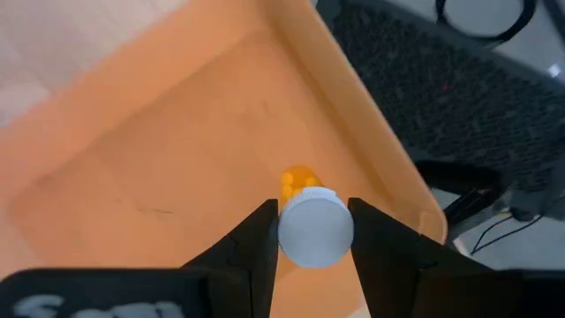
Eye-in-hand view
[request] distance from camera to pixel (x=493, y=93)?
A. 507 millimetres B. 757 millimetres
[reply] A
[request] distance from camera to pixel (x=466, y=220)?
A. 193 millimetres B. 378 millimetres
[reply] A
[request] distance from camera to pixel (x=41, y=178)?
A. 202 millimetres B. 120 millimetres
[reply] A
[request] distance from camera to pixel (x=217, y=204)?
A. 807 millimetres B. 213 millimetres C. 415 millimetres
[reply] B
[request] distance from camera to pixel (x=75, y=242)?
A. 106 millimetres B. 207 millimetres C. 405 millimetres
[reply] B
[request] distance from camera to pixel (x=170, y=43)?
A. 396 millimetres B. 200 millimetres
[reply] B
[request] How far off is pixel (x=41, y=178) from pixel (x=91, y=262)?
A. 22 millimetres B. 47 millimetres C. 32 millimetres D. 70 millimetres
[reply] D
